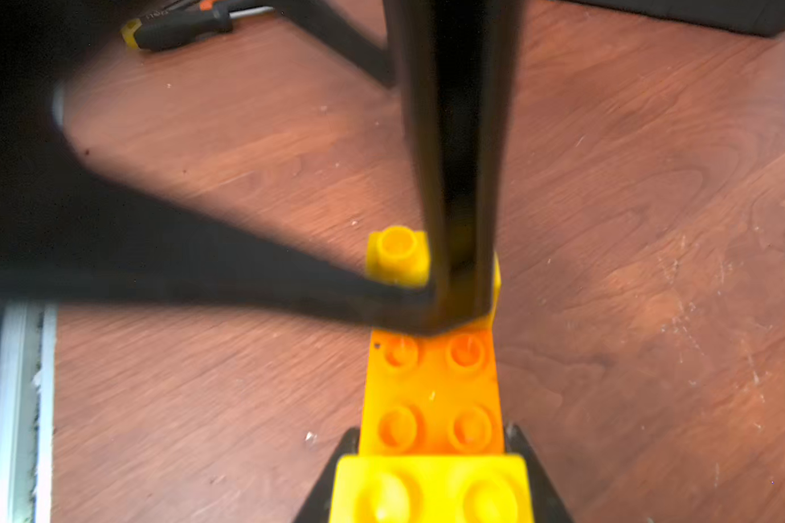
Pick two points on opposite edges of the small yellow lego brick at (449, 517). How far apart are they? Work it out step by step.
Physical size: about 3.2 cm
Opposite edges: (330, 517), (532, 517)
Size in pixels = 532 - 330 = 202 px
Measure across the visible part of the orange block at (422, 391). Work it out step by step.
Physical size: about 2.9 cm
Opposite edges: (365, 392), (497, 391)
Size in pixels = sqrt((497 - 365)^2 + (392 - 391)^2) = 132 px
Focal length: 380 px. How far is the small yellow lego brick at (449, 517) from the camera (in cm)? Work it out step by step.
Distance from the camera = focal length * physical size / size in pixels = 380 * 3.2 / 202 = 6.0 cm
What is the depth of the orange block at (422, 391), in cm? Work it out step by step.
Distance from the camera = focal length * physical size / size in pixels = 380 * 2.9 / 132 = 8.3 cm
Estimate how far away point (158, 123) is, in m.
0.263
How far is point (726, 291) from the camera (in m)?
0.179
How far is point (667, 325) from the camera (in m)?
0.168
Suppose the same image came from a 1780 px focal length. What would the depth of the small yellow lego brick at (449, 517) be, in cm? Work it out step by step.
Distance from the camera = focal length * physical size / size in pixels = 1780 * 3.2 / 202 = 28.2 cm
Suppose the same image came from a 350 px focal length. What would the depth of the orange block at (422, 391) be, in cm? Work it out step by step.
Distance from the camera = focal length * physical size / size in pixels = 350 * 2.9 / 132 = 7.7 cm
